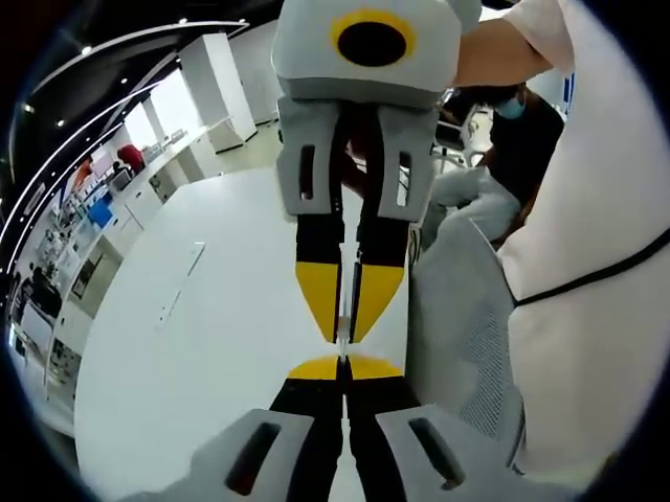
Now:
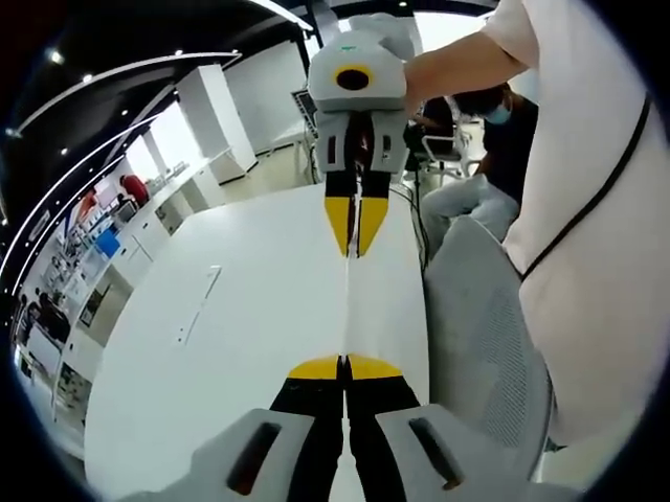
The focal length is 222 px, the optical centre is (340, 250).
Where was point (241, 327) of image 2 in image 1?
[220, 310]
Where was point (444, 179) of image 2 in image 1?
[445, 165]
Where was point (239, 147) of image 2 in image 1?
[239, 117]
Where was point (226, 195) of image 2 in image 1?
[222, 164]
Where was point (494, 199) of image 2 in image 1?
[495, 194]
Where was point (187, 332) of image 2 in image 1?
[169, 311]
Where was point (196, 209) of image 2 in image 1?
[191, 178]
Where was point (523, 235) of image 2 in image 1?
[525, 257]
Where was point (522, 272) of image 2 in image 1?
[517, 297]
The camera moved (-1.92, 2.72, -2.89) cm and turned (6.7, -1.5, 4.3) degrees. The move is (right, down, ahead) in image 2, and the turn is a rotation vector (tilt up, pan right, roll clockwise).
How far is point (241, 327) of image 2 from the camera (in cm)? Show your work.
In image 1: (220, 310)
Lens distortion: too large to triangulate
Depth by eye ≈ 44.7 cm
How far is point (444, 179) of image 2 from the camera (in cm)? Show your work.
In image 1: (445, 165)
Lens distortion: too large to triangulate
Depth by eye ≈ 194.3 cm
